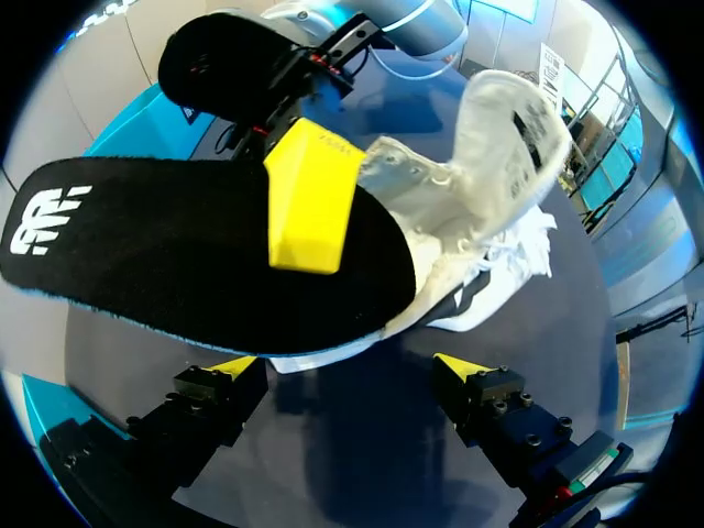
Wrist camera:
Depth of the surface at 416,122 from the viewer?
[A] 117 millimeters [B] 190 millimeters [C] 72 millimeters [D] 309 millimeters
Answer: D
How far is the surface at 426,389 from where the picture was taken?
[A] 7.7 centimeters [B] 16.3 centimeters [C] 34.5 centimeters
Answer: B
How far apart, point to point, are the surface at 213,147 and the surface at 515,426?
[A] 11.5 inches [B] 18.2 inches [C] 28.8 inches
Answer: B
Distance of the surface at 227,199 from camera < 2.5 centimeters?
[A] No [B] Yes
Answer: A
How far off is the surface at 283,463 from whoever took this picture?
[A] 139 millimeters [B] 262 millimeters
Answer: A
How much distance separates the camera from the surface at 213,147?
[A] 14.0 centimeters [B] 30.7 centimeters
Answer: B
